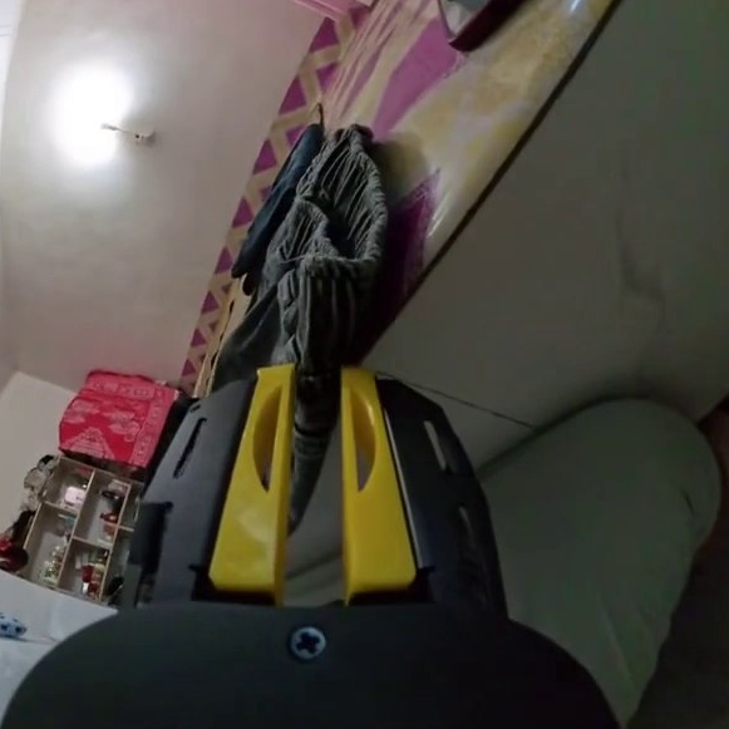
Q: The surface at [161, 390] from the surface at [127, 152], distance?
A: 7.6 ft
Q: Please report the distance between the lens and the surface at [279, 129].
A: 6.3 ft
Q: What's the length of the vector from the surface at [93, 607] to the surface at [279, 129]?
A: 12.0 ft
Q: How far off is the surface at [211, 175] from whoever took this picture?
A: 6.7 ft
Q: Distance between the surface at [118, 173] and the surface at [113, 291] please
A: 3.5 ft
